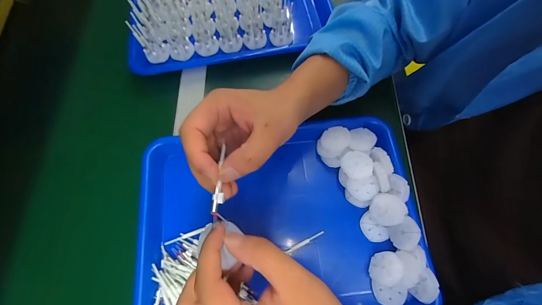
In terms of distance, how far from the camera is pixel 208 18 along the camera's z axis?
1.390 feet

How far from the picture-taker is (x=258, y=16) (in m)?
0.425

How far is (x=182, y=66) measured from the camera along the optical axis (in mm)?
383

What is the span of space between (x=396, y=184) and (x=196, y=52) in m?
0.358

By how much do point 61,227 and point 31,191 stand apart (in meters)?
0.113

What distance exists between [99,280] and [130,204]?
0.204 meters

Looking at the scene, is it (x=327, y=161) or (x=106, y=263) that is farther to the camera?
(x=106, y=263)

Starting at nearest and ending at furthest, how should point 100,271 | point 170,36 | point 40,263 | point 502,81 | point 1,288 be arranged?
point 502,81
point 170,36
point 1,288
point 40,263
point 100,271

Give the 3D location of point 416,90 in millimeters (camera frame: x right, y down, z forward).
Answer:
(213, -92, 373)

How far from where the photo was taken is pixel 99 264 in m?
0.668

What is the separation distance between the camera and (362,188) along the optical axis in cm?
31.4

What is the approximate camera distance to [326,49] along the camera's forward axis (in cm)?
28.8

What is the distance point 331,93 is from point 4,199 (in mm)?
761

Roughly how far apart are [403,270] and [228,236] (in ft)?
0.669

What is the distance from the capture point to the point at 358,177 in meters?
0.310

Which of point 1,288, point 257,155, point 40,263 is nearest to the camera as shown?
point 257,155

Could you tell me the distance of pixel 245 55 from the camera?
15.13 inches

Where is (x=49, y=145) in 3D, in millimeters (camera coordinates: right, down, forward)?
(-560, -18, 641)

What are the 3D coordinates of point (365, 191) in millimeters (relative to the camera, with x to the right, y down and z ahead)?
(117, 48, 313)

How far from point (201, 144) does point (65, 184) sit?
0.671m

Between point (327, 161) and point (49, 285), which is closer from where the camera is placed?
point (327, 161)

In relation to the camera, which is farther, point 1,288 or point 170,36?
point 1,288

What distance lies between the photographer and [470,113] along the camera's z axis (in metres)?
0.273
